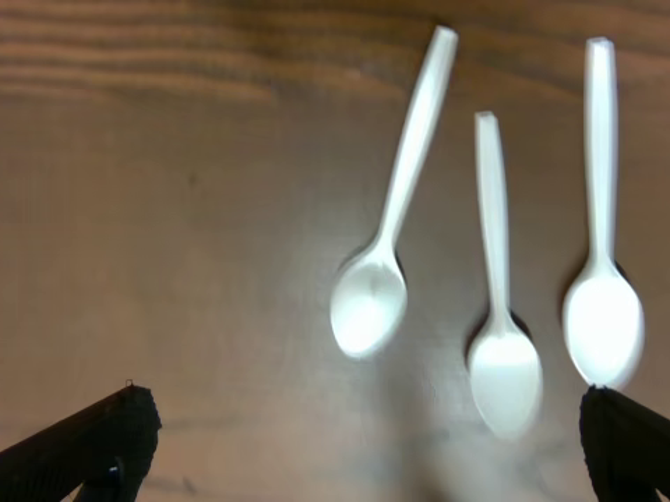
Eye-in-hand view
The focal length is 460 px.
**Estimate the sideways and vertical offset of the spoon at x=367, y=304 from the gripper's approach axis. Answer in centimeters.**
It's 0.3 centimeters right and 5.8 centimeters down.

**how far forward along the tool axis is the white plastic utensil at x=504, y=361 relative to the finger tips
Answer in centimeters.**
I'd say 12.3 centimeters.

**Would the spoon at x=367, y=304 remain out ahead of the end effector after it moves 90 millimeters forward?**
yes

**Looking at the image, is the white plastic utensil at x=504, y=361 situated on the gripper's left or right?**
Right.

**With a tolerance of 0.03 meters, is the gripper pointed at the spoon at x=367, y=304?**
no

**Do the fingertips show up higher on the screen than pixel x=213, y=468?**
Yes.

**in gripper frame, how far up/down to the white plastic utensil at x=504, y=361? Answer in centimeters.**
The gripper should go 8.9 centimeters down.

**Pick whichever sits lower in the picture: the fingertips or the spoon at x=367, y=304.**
In the picture, the fingertips appear lower than the spoon at x=367, y=304.

